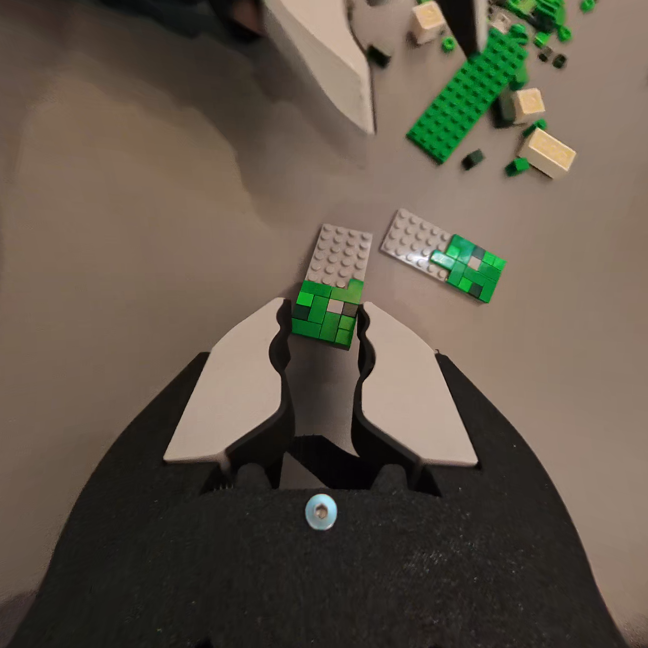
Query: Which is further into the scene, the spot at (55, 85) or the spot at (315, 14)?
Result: the spot at (55, 85)
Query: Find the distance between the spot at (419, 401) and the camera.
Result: 7.6 centimetres
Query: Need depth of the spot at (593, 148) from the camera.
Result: 20.4 centimetres
